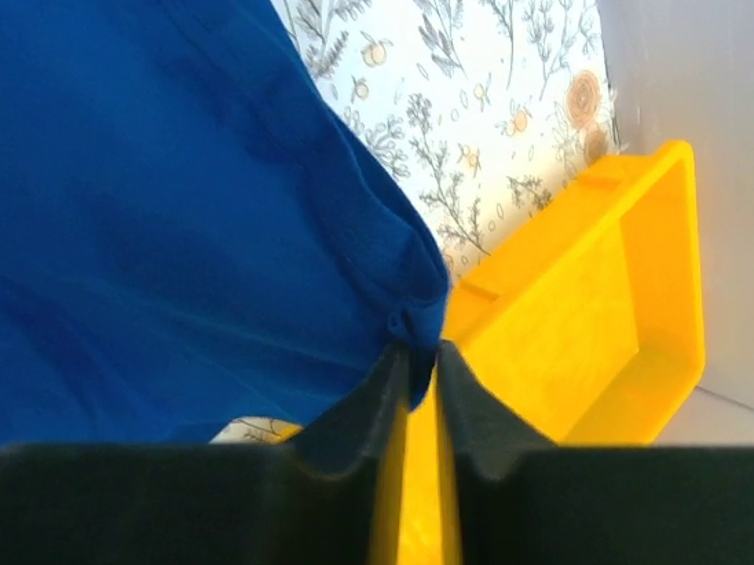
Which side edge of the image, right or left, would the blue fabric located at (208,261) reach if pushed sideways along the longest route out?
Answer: Right
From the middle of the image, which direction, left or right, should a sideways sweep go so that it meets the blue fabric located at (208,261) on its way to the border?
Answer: Left
